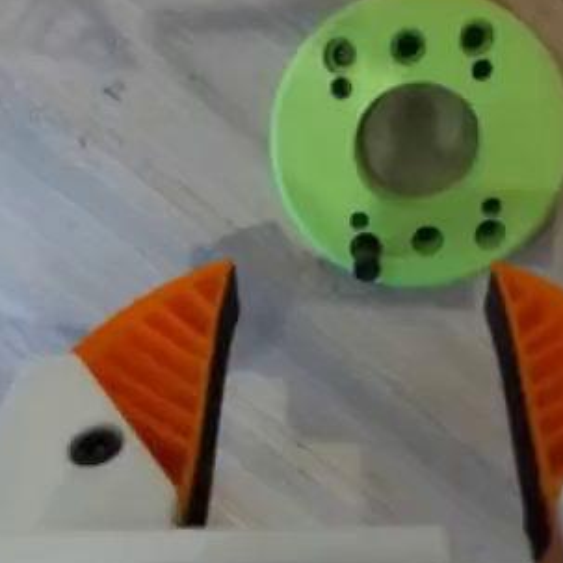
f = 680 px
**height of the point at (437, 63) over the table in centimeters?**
2.0 centimetres

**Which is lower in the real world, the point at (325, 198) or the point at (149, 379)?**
The point at (325, 198)

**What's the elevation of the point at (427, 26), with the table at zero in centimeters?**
2.0 centimetres

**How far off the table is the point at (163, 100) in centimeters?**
0.0 centimetres

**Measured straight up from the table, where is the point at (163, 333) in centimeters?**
9.0 centimetres

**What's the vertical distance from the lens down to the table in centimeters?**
22.3 centimetres

